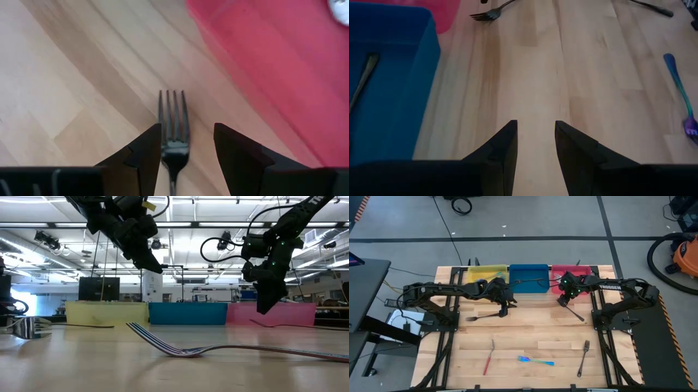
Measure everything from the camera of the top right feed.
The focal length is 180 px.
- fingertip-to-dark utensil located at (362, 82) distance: 28.8 centimeters
